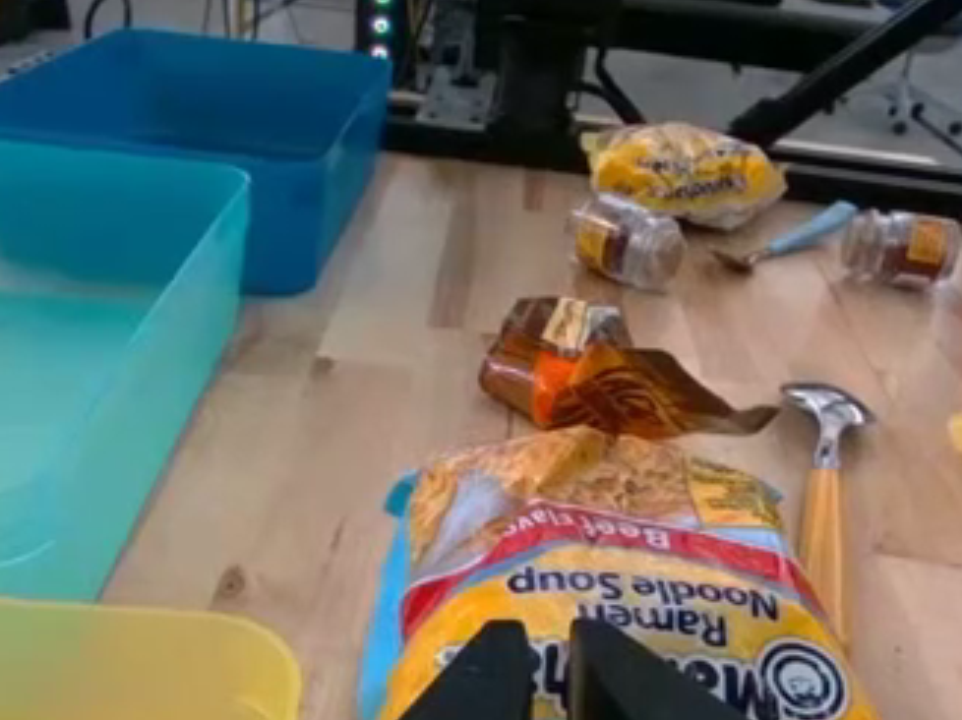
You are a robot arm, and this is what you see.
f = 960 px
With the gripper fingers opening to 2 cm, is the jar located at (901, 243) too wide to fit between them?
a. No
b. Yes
b. Yes

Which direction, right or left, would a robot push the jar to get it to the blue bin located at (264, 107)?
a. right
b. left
b. left

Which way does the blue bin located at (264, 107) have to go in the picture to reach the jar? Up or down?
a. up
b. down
b. down

